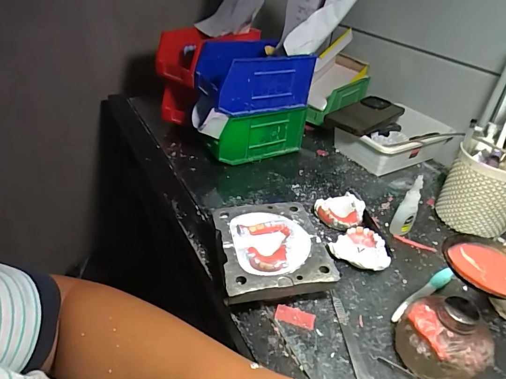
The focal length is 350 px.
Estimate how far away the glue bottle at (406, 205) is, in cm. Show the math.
Opposite edges: (422, 174), (396, 235)
Actual size ≈ 8.6 cm
Size in pixels = sqrt((422 - 396)^2 + (235 - 174)^2) = 66 px
Distance = focal length * actual size / size in pixels = 350 * 8.6 / 66 = 45.6 cm
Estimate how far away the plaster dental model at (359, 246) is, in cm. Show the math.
Opposite edges: (330, 242), (386, 268)
Actual size ≈ 7.6 cm
Size in pixels = sqrt((386 - 330)^2 + (268 - 242)^2) = 62 px
Distance = focal length * actual size / size in pixels = 350 * 7.6 / 62 = 42.9 cm
